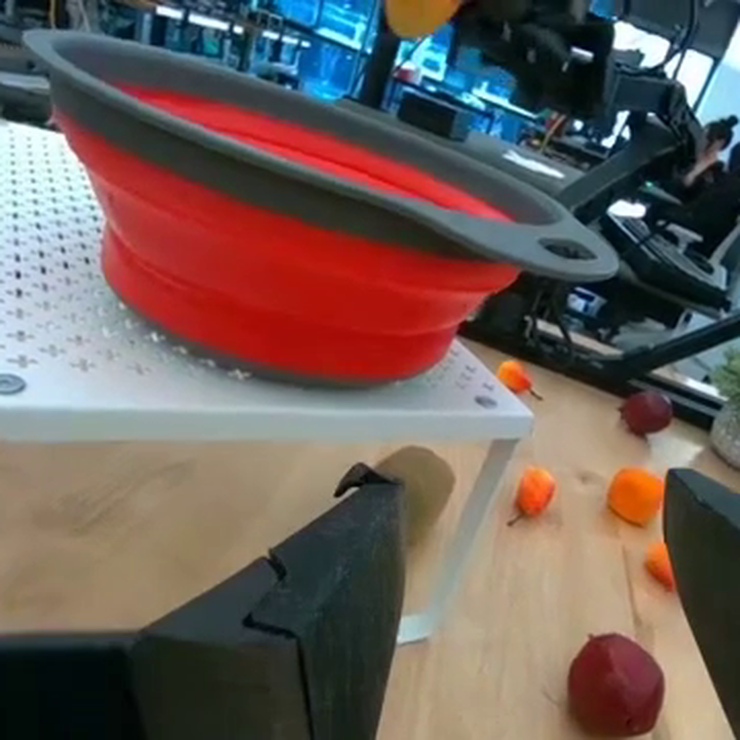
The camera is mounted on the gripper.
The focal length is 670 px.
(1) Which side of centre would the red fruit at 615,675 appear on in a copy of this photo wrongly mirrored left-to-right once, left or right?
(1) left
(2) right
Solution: 1
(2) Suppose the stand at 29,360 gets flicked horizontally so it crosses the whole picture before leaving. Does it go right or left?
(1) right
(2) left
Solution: 1
